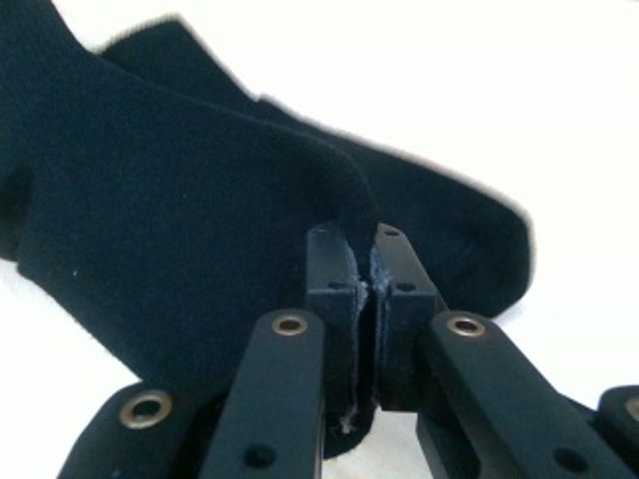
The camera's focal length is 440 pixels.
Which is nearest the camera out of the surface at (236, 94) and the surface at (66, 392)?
The surface at (66, 392).

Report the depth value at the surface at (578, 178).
23.0 centimetres.

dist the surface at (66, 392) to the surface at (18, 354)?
3.0 centimetres.

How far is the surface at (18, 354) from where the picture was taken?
18.7 centimetres.

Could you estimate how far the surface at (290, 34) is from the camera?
28.5 centimetres.

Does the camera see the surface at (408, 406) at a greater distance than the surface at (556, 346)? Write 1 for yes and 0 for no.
0

